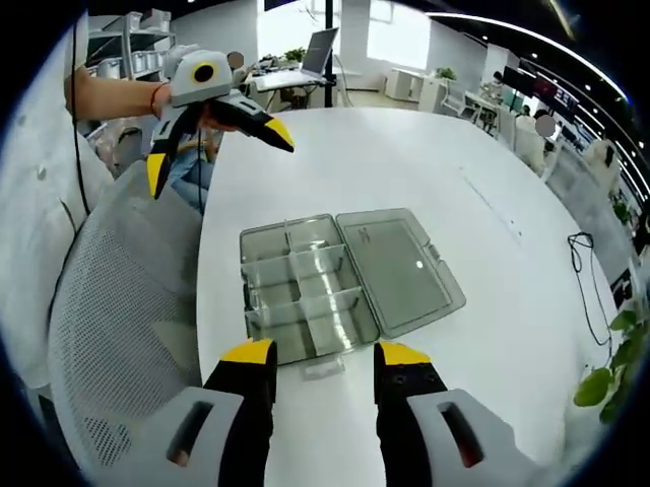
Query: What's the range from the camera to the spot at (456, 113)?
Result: I'd say 2.440 m.
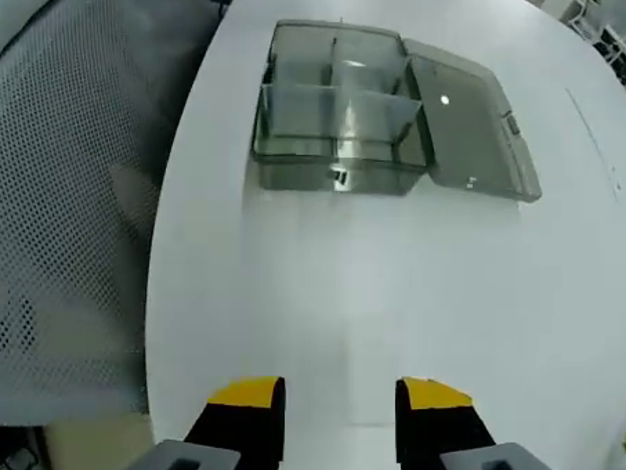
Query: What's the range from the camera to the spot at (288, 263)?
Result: I'd say 0.193 m.
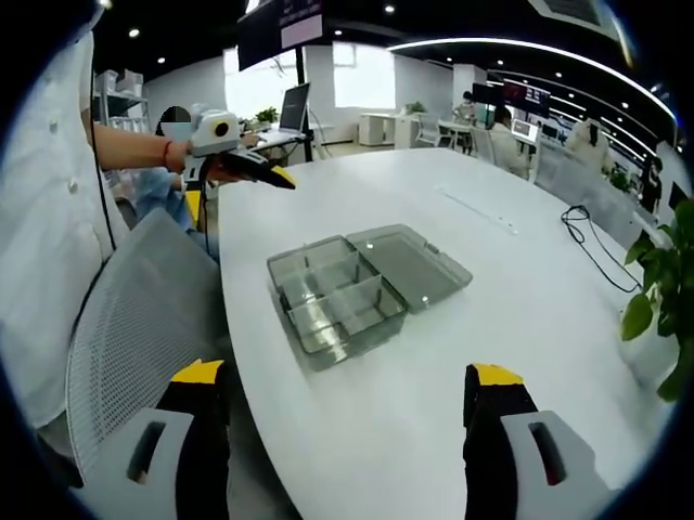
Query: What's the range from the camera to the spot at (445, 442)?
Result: I'd say 0.151 m.
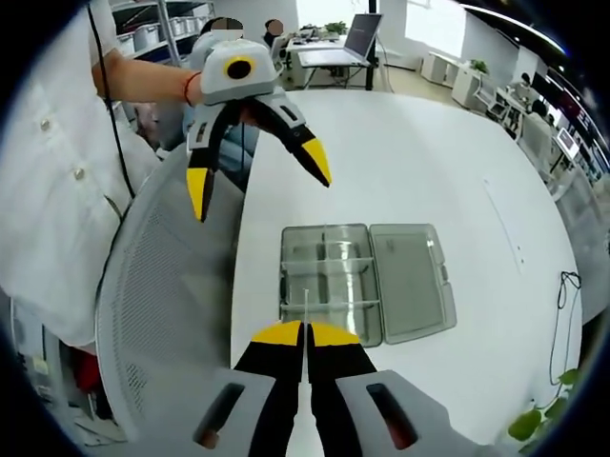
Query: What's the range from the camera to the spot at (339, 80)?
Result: I'd say 2.320 m.
